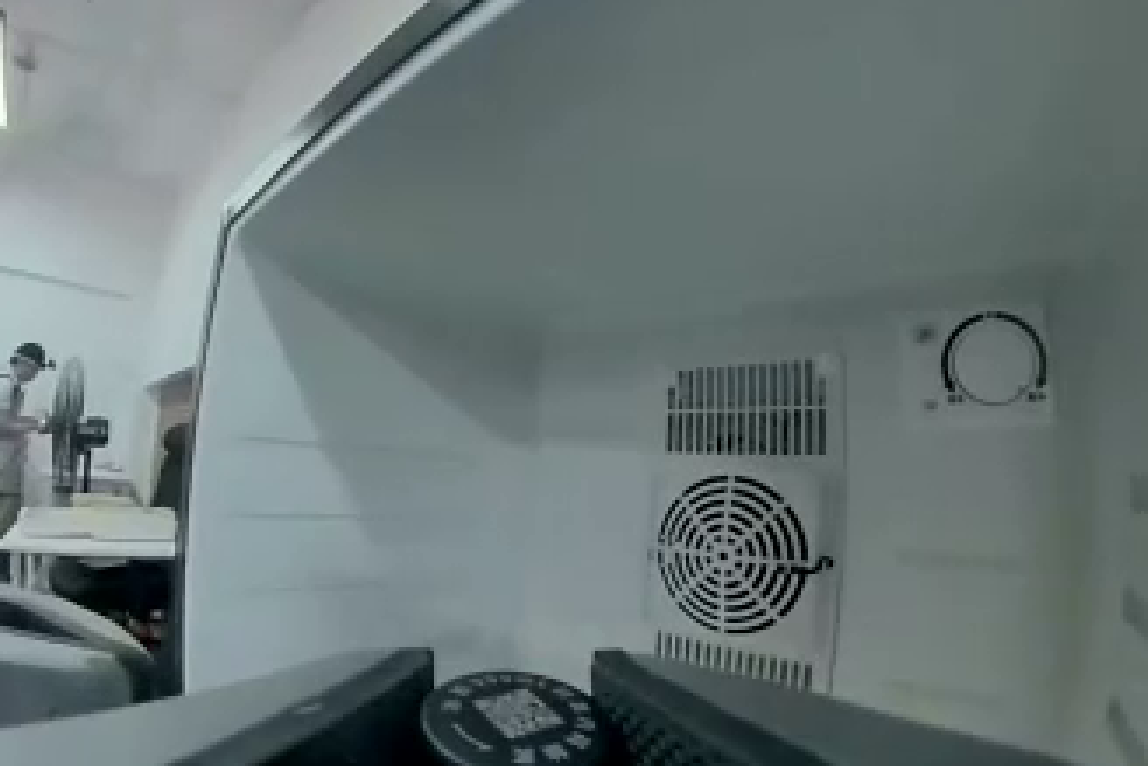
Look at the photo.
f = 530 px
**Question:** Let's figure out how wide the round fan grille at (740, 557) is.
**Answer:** 84 millimeters

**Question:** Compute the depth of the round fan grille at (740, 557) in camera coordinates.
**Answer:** 255 millimeters

